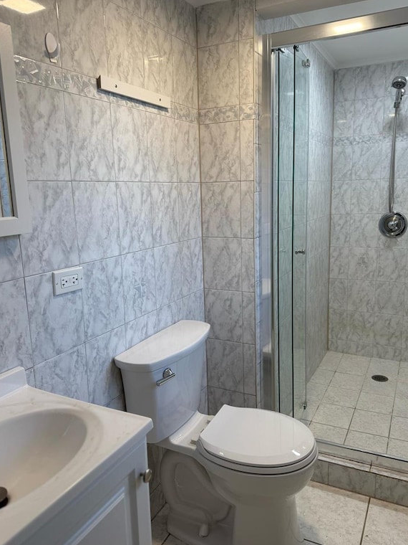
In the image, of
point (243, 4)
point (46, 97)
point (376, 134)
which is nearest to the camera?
point (46, 97)

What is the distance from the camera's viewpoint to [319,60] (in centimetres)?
278

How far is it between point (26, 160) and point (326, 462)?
194cm

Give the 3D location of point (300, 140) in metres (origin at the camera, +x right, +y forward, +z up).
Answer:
(0.53, 2.33, 0.72)

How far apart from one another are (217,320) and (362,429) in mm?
1089

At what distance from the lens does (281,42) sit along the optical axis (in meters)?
2.02

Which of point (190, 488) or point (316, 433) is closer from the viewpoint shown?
point (190, 488)

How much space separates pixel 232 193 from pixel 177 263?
1.47ft

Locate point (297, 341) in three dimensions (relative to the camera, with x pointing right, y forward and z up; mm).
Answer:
(547, 2500, -404)

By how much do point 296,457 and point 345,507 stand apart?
0.72 metres

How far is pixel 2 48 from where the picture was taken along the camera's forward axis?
1164 mm

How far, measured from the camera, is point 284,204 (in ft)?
7.35

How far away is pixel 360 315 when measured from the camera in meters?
3.43

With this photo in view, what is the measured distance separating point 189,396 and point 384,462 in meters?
1.07

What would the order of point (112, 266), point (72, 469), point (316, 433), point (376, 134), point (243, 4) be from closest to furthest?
point (72, 469), point (112, 266), point (243, 4), point (316, 433), point (376, 134)

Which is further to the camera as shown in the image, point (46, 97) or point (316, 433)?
point (316, 433)

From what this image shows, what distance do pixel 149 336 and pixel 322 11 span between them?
1857 millimetres

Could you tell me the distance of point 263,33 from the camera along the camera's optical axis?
2.04m

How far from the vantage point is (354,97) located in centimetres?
319

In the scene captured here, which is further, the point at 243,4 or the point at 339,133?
the point at 339,133

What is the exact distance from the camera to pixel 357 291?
3.41m

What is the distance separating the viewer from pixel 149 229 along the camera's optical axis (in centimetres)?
186

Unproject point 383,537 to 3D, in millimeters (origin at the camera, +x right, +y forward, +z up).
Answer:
(770, 1830, -1136)
